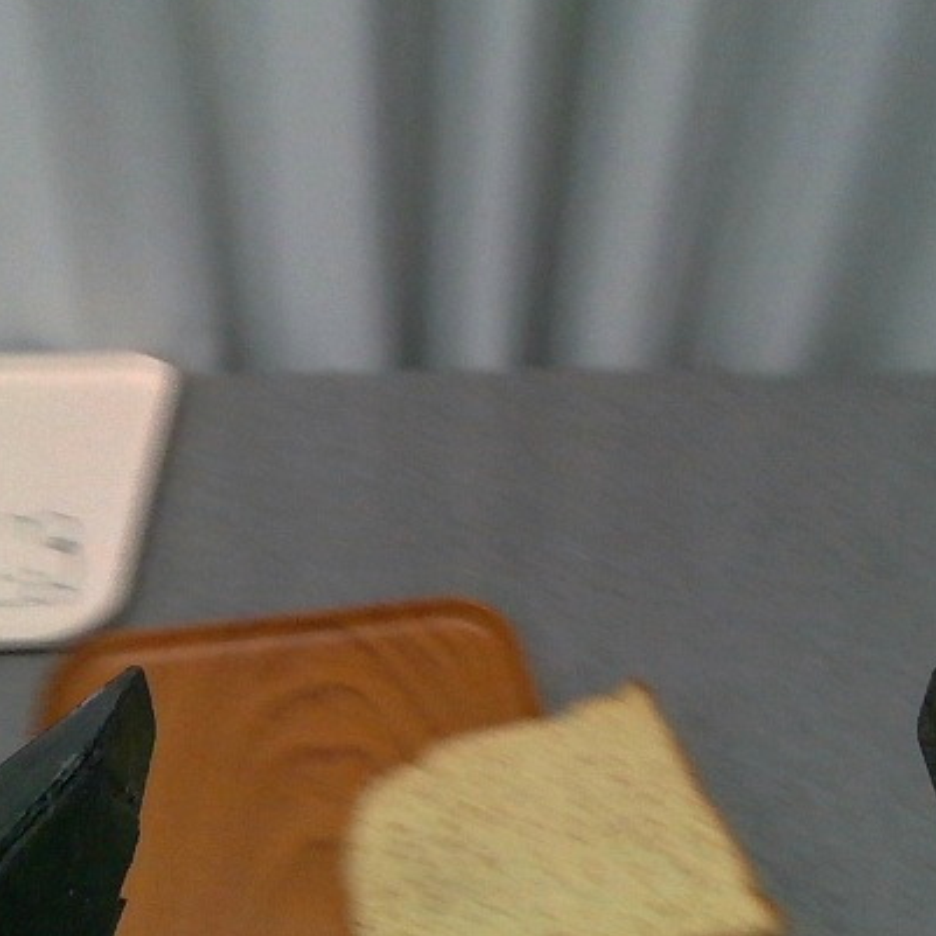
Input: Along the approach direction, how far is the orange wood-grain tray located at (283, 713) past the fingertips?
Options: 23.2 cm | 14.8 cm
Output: 23.2 cm
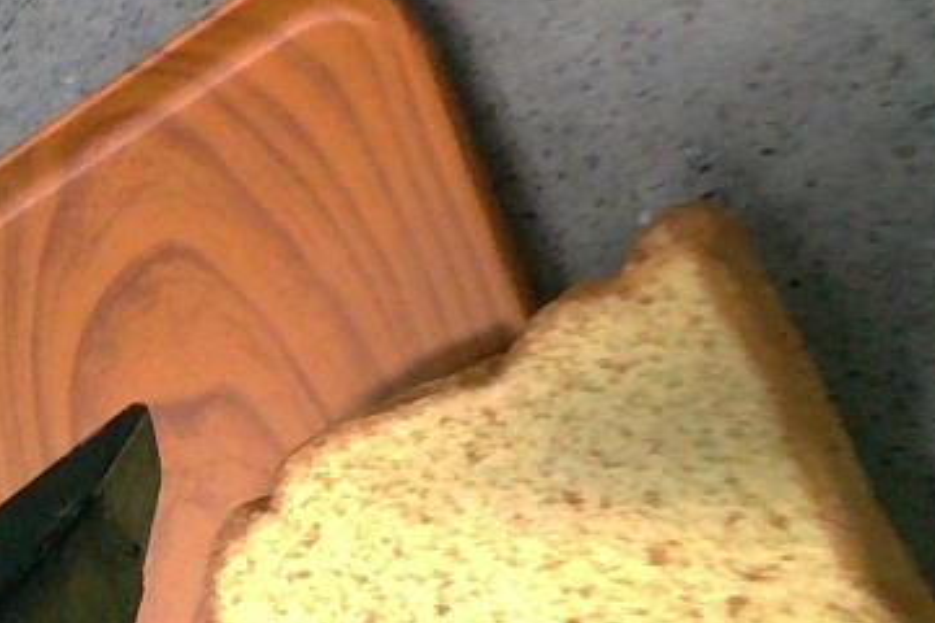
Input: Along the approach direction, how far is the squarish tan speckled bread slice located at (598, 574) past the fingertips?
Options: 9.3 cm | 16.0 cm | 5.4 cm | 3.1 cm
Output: 3.1 cm
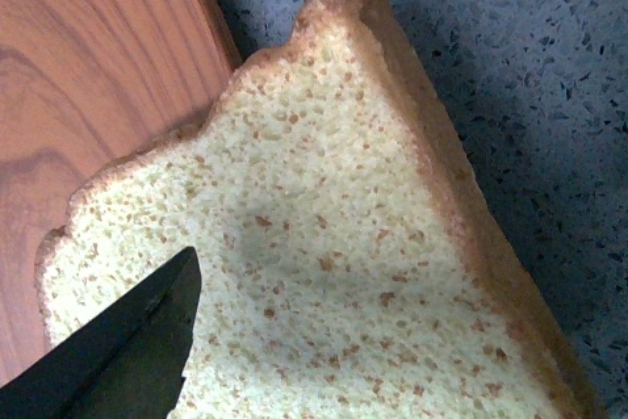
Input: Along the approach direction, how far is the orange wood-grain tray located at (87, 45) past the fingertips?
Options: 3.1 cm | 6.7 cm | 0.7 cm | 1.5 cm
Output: 6.7 cm
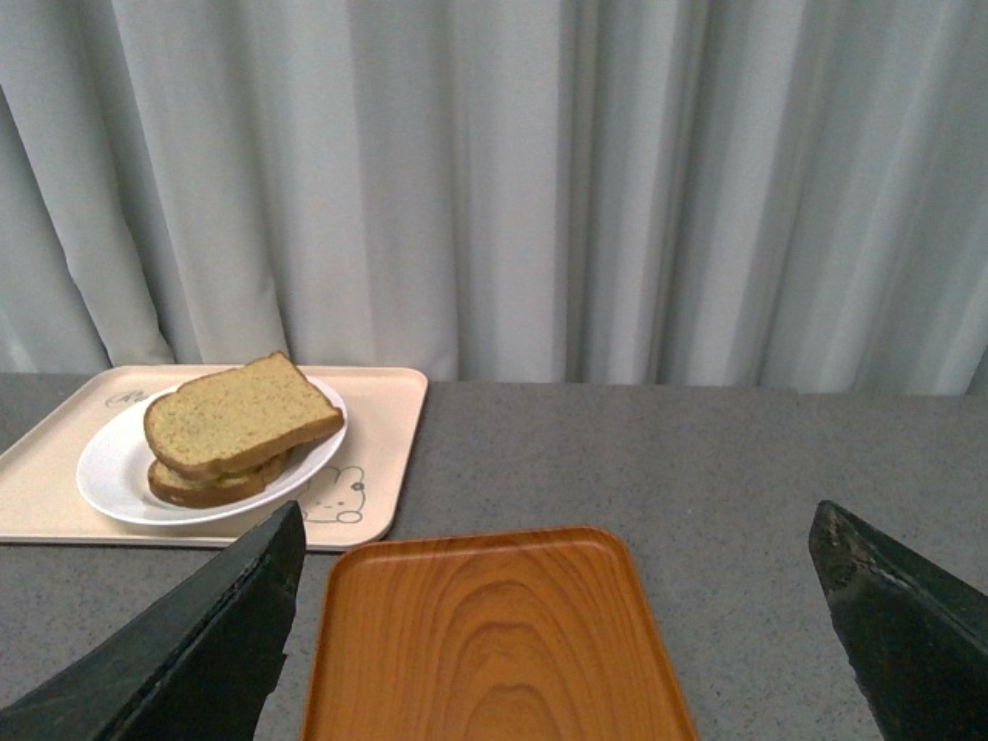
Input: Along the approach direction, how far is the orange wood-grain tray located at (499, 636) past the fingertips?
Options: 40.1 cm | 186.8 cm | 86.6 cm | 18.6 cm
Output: 18.6 cm
